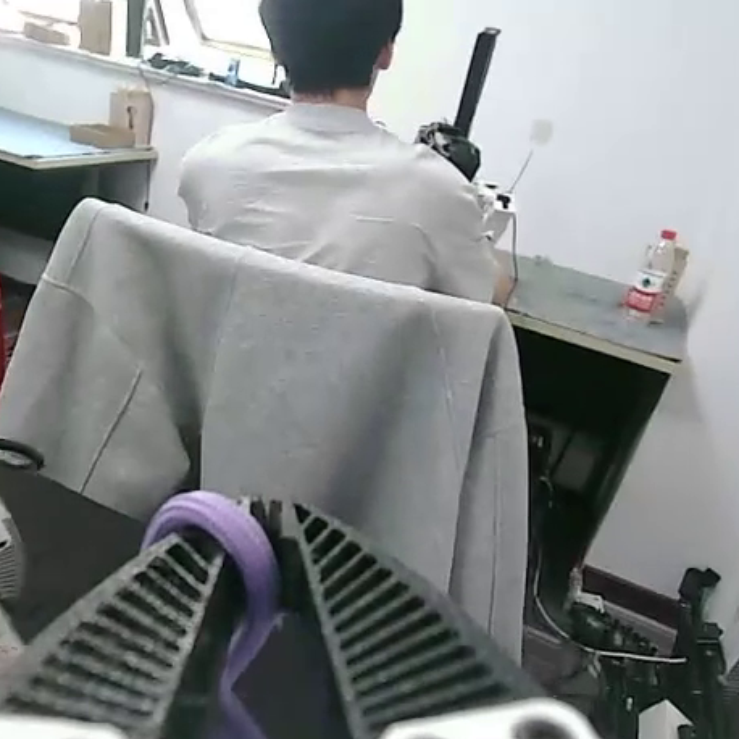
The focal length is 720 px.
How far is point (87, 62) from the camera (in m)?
2.423
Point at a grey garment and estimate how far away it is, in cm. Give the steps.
Pixel: (186, 359)
Edges: (31, 307), (526, 490)
Apparent size = √((526 - 31)² + (490 - 307)²) = 528 px
Actual size ≈ 56.5 cm
Distance from the camera = focal length · actual size / apparent size = 720 · 56.5 / 528 = 77.0 cm
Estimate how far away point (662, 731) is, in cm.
133.4
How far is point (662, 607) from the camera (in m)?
1.776
